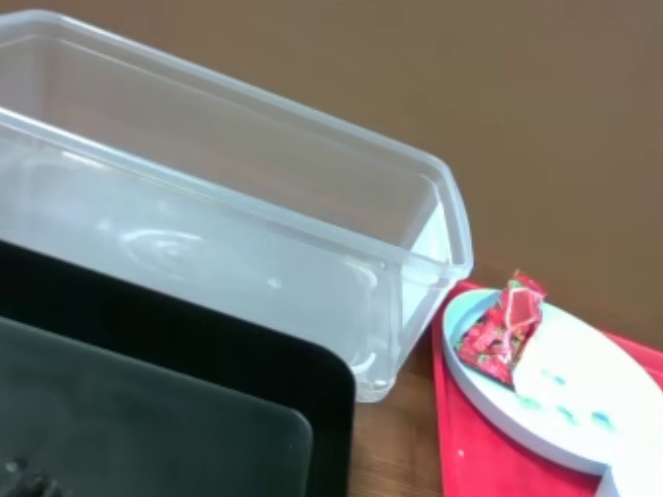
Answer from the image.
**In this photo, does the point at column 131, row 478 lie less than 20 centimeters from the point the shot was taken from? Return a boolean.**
False

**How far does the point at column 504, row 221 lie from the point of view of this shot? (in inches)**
Around 24.4 inches.

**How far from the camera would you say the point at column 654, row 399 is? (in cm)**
Around 45.9 centimeters.

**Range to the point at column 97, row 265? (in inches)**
Around 14.3 inches.

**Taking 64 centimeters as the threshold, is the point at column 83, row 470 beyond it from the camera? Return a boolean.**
False

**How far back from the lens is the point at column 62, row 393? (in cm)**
Around 31.3 centimeters.

